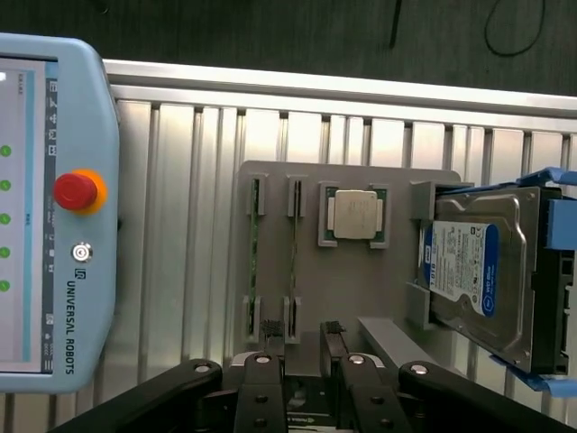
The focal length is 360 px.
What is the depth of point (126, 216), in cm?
32.7
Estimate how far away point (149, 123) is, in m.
0.33
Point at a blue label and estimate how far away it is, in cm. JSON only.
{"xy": [472, 279], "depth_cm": 24.0}
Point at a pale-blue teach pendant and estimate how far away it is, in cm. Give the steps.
Pixel: (54, 216)
Edges: (59, 38), (59, 393)
Size in the image = 393 - 38 = 355 px
True size ≈ 29.3 cm
Depth = focal length × true size / size in the image = 360 × 29.3 / 355 = 29.7 cm
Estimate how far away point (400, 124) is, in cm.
33.9
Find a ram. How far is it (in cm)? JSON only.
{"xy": [294, 258], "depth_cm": 32.5}
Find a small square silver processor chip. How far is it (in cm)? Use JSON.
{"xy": [354, 214], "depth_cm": 31.7}
